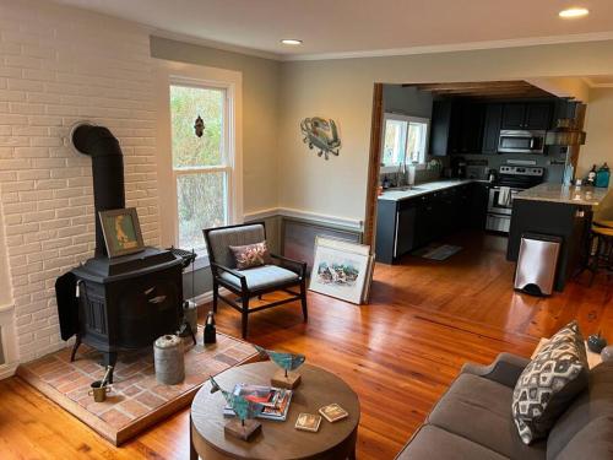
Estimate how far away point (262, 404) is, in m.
2.03
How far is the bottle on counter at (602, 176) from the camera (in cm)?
617.6
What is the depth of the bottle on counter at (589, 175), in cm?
625.8
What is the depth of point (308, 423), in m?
1.89
